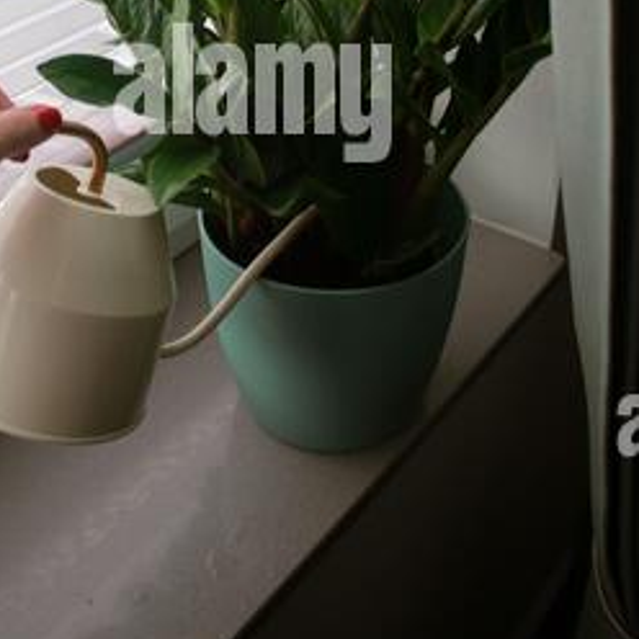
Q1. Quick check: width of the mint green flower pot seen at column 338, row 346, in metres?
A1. That'd be about 0.192 m.

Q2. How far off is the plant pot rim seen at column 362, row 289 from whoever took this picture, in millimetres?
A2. It's about 1075 mm away.

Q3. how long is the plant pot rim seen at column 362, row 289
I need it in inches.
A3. 6.2 in.

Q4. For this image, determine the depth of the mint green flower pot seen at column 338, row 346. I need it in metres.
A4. 1.091 m, roughly.

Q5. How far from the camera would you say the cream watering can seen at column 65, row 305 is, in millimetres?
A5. The cream watering can seen at column 65, row 305 sits about 932 mm away.

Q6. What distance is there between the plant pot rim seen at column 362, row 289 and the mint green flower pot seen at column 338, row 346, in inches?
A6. Looks like 1.8 in.

